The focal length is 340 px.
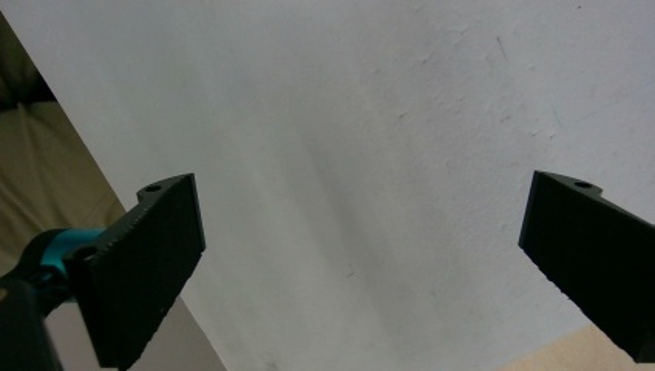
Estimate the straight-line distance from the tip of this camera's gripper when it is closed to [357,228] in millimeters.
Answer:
93

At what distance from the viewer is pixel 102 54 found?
0.615ft

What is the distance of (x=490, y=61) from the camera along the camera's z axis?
0.193m

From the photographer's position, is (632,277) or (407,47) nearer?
(632,277)

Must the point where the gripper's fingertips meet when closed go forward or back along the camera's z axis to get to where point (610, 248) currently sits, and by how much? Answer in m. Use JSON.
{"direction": "back", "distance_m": 0.041}

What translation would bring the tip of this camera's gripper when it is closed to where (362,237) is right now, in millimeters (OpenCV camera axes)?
(12, 25, 91)

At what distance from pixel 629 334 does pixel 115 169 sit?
8.97 inches

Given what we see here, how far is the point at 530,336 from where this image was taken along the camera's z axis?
0.214 m

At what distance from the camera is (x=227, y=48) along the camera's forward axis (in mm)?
188

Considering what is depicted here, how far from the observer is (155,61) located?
188 mm

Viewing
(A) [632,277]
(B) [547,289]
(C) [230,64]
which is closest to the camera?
(A) [632,277]

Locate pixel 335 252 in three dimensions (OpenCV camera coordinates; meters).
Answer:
(0.005, 0.041, 0.204)

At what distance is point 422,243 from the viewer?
0.671ft

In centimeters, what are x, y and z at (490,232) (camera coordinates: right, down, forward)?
(10.0, 2.9, 20.5)

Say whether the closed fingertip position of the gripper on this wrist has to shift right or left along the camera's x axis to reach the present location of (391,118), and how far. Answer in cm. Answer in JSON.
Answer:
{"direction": "right", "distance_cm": 2.9}

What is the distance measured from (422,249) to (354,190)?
0.182 ft

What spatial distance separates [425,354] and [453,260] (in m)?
0.064

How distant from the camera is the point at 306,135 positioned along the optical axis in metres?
0.195

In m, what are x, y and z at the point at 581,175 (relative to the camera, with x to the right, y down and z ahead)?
(0.155, -0.006, 0.202)

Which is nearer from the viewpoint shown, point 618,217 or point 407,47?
point 618,217

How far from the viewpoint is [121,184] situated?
19.6 cm

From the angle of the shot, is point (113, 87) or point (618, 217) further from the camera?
point (113, 87)

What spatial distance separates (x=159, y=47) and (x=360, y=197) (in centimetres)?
14.2

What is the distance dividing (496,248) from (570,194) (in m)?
0.139

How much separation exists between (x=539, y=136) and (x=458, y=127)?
5.0cm

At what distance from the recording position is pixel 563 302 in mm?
211

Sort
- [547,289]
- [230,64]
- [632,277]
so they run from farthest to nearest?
[547,289] > [230,64] > [632,277]
